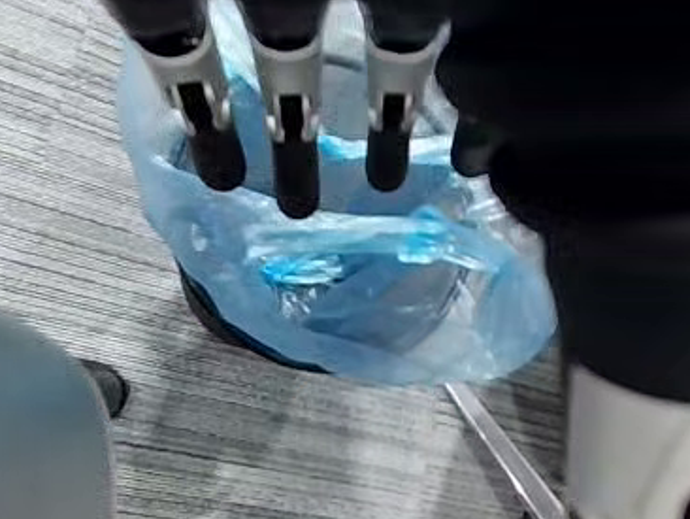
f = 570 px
[INFO] camera-to-point (x=6, y=74) distance: 538 millimeters
[INFO] range to point (x=481, y=416): 627 millimeters
[INFO] point (x=6, y=74) to point (x=291, y=418) straight line: 420 millimeters
[INFO] point (x=647, y=442) depth (from camera): 57 millimeters
[INFO] distance to point (x=140, y=465) minus distance to point (x=411, y=108): 362 millimeters
[INFO] point (x=278, y=484) camera distance: 565 millimeters
[INFO] depth of point (x=291, y=418): 581 millimeters
